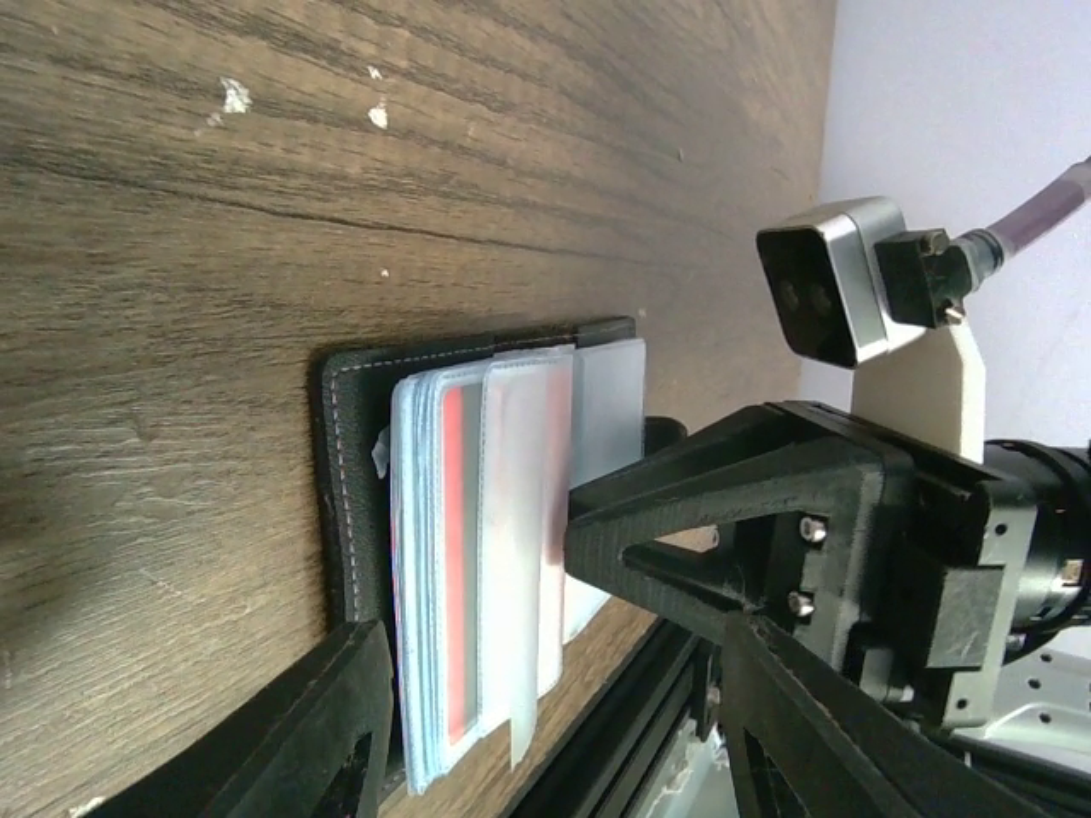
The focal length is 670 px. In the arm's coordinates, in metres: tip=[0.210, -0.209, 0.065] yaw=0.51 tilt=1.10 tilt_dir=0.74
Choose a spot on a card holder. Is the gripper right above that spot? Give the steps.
Card holder: at (353, 382)
Spot straight below the gripper: (271, 573)
Offset right in the image ≈ 0.020 m
Offset up in the image ≈ 0.032 m
Image right, in the arm's axes = (cos(yaw), sin(yaw)) = (cos(0.51), sin(0.51)) = (0.873, 0.488)
Image up, in the arm's axes = (-sin(yaw), cos(yaw)) = (-0.488, 0.873)
Move = offset right · image right + offset up · image up = 0.020 · (0.873, 0.488) + 0.032 · (-0.488, 0.873) = (0.002, 0.038) m
Goal = tip + move = (0.210, -0.209) + (0.002, 0.038) = (0.212, -0.171) m
Distance to move = √(0.002² + 0.038²) = 0.038 m
Lined up (within 0.02 m)? 0.038 ≥ 0.02, so no
